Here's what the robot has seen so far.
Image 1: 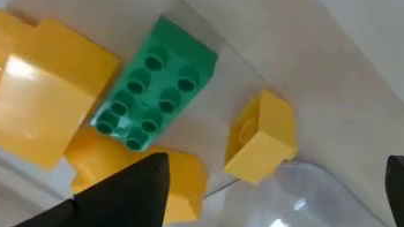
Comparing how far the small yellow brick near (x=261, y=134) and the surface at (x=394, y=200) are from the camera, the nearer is the surface at (x=394, y=200).
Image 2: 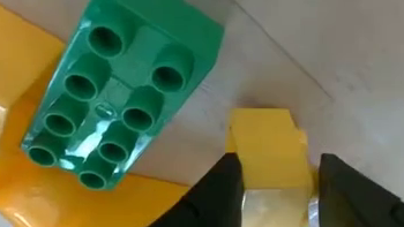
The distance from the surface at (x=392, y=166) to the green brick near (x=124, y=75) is 10 cm.
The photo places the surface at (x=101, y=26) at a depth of 9 cm.
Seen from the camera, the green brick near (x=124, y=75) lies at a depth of 10 cm.
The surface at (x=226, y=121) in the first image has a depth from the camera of 20 cm.
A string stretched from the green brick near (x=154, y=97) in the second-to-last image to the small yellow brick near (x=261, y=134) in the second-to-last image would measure 5 cm.
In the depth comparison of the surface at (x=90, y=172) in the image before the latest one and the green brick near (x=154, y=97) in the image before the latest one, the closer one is the green brick near (x=154, y=97) in the image before the latest one.
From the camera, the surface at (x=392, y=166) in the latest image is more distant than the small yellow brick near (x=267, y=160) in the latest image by 3 cm.
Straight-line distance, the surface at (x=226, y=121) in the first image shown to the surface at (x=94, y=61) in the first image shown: 7 cm.
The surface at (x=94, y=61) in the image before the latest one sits 18 cm from the camera.
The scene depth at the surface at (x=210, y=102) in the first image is 20 cm.
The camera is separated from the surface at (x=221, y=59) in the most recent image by 11 cm.
